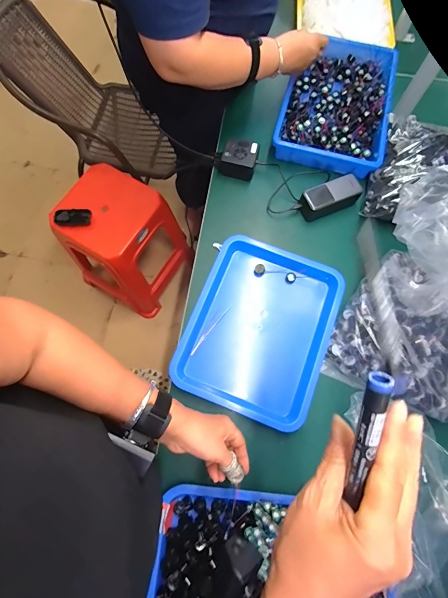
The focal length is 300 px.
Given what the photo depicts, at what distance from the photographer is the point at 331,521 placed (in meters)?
0.198

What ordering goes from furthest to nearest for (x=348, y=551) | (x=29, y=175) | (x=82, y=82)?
1. (x=29, y=175)
2. (x=82, y=82)
3. (x=348, y=551)

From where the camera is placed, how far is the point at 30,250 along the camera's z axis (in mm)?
1468

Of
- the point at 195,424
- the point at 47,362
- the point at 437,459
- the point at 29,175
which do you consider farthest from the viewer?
the point at 29,175

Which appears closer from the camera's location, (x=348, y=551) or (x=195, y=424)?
(x=348, y=551)

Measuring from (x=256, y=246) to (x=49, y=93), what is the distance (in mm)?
1058

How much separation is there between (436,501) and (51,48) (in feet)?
5.445

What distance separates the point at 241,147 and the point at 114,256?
0.511m

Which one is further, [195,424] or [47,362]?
[195,424]

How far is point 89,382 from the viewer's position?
331 mm

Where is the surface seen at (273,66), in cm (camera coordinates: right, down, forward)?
(9.8, -46.3, 60.3)

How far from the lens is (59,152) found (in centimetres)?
161.6

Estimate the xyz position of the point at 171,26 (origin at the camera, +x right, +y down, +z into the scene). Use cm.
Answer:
(-8.9, -46.5, 51.8)

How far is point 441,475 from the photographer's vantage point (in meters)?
0.486

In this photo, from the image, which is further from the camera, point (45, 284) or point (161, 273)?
point (45, 284)

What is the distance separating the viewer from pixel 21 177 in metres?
1.646

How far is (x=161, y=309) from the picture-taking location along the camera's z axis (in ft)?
4.549

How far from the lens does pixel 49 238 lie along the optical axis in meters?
1.476

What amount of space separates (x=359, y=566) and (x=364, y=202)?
2.137 feet

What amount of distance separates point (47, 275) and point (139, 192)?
71.3 cm

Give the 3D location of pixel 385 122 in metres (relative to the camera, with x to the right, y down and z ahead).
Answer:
(0.370, -0.404, 0.695)

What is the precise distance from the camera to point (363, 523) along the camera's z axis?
0.184m

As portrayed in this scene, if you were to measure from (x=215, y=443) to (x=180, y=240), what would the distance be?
97.2 centimetres
